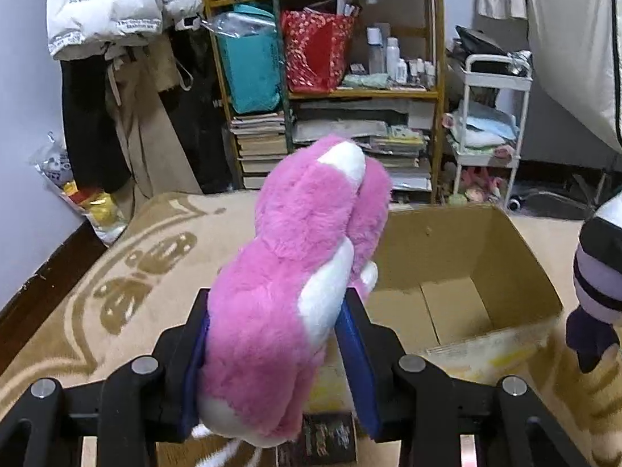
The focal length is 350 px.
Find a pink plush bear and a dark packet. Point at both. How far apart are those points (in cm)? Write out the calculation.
Pink plush bear: at (300, 286), depth ≈ 9.8 cm
Dark packet: at (320, 440), depth ≈ 23.7 cm
Offset in the image plane ≈ 16.8 cm
Depth offset = 23.7 - 9.8 = 13.9 cm
Total distance = √(offset in the image plane² + depth offset²) = √(16.8² + 13.9²) = 21.8 cm
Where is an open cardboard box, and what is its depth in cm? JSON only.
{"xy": [459, 292], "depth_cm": 35.5}
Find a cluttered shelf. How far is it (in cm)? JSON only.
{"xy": [340, 76], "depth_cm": 100.5}
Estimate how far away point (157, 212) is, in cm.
62.1
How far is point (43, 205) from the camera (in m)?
1.030
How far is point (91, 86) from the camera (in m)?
0.891
